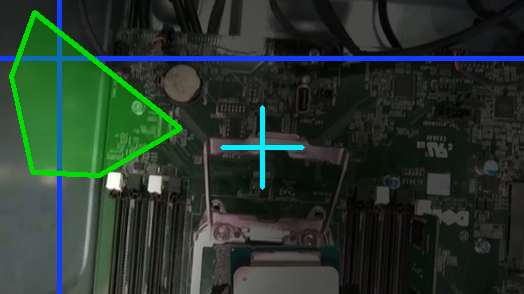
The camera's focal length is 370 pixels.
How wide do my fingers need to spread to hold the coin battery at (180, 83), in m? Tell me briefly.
Around 0.021 m across.
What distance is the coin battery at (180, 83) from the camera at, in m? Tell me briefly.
The coin battery at (180, 83) sits about 0.201 m away.
